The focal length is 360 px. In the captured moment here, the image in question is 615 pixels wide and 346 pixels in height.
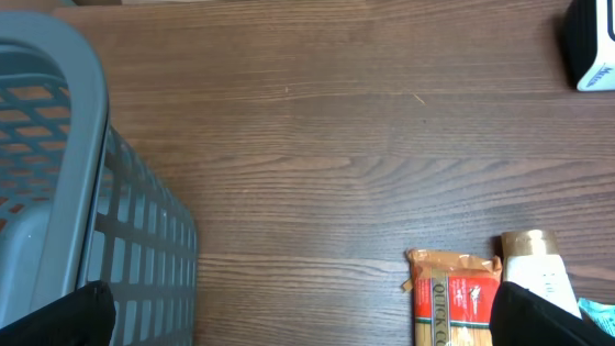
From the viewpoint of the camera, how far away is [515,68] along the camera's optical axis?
0.469 meters

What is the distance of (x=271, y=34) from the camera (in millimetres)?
514

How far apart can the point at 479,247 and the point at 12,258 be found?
1.733 ft

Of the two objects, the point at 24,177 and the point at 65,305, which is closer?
the point at 65,305

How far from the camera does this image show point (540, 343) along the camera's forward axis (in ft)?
0.216

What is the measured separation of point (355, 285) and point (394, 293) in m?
0.043

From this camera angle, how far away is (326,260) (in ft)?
1.336

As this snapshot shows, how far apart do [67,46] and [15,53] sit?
40 millimetres

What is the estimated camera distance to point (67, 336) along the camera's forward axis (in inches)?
2.49

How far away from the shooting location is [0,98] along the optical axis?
0.240 meters

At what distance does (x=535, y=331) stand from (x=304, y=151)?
39.1 cm

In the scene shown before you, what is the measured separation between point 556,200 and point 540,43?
21.5 centimetres

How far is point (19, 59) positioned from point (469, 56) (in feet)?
1.580

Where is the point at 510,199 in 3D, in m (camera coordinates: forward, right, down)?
(0.415, 0.233, 0.030)

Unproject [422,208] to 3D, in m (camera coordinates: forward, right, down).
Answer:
(0.419, 0.133, 0.041)

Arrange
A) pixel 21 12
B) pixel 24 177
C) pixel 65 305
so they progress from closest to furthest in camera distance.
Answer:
pixel 65 305 → pixel 21 12 → pixel 24 177

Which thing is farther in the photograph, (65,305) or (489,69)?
(489,69)

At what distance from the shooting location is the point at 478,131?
0.445 m

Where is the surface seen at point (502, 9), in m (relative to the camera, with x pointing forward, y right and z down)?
(0.500, 0.270, -0.227)

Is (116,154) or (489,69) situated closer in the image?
(116,154)

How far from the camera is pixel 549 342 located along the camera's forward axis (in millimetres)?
64

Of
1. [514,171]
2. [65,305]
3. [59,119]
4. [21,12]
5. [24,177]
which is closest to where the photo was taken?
[65,305]

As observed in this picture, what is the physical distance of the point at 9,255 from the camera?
0.391 metres
